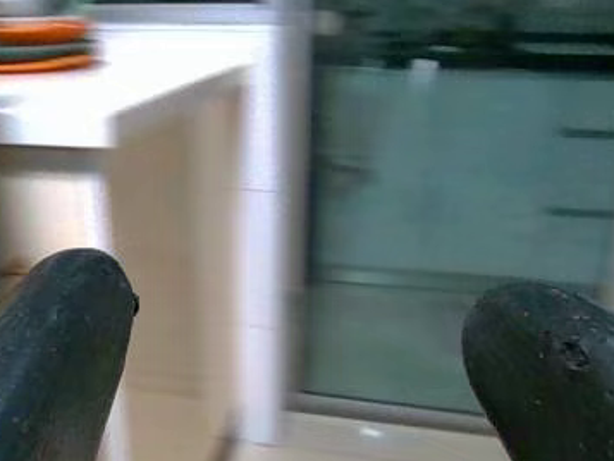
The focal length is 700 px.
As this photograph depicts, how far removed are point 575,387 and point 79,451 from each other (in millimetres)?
55

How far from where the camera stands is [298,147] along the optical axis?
46.52 inches

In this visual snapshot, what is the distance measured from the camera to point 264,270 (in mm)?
1170

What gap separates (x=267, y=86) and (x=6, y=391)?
1.055 meters

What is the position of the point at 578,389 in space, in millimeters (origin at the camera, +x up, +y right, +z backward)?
(-17, 28, -74)

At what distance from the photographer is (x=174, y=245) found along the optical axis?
883 mm

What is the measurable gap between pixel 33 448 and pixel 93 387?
21 millimetres

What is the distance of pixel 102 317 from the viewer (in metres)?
0.086

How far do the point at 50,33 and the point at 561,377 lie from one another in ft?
3.239

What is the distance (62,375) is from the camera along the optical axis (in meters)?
0.068

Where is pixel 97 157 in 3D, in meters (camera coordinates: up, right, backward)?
(0.075, -0.216, -0.680)

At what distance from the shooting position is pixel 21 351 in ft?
0.215

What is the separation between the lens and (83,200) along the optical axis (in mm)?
698

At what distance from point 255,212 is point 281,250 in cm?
7.8

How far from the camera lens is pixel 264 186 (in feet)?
3.703

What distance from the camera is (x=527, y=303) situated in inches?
3.47

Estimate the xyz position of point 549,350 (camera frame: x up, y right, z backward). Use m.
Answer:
(-0.013, 0.027, -0.079)
